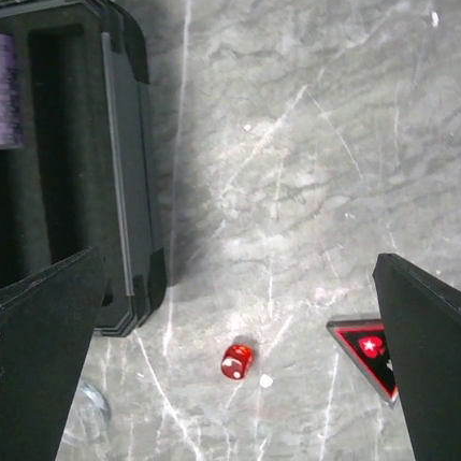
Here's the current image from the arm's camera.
The straight-line distance between the gripper tips and the black case seen at x=55, y=197 is 19.6 cm.
Relative to the end effector, the triangular black-red marker seen at x=359, y=334 falls on the right.
From the fingertips, the distance to the glossy red die seen at x=239, y=354 comes to 20.3 cm.
To be level with the triangular black-red marker seen at x=359, y=334, the gripper must still advance 4.9 cm.
